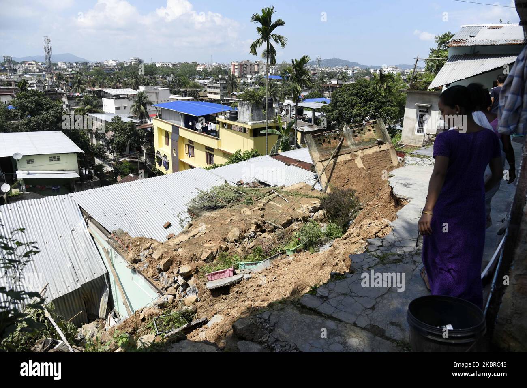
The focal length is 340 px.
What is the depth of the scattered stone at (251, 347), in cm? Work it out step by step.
Opposite edges: (238, 349), (268, 350)
Real span ≈ 27.7 cm
Apparent span = √((268 − 238)² + (350 − 349)²) = 30 px
Depth = focal length × real span ÷ apparent span = 340 × 27.7 ÷ 30 = 313.9 cm
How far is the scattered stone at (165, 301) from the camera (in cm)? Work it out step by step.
Opposite edges: (156, 305), (173, 296)
Real span ≈ 33.8 cm
Apparent span = √((173 − 156)² + (305 − 296)²) = 19 px
Depth = focal length × real span ÷ apparent span = 340 × 33.8 ÷ 19 = 604.8 cm
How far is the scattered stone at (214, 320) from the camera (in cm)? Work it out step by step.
Opposite edges: (208, 327), (221, 315)
Real span ≈ 23.5 cm
Apparent span = √((221 − 208)² + (327 − 315)²) = 18 px
Depth = focal length × real span ÷ apparent span = 340 × 23.5 ÷ 18 = 443.9 cm
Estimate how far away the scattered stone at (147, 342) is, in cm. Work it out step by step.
Opposite edges: (136, 343), (155, 338)
Real span ≈ 27.7 cm
Apparent span = √((155 − 136)² + (343 − 338)²) = 20 px
Depth = focal length × real span ÷ apparent span = 340 × 27.7 ÷ 20 = 470.9 cm
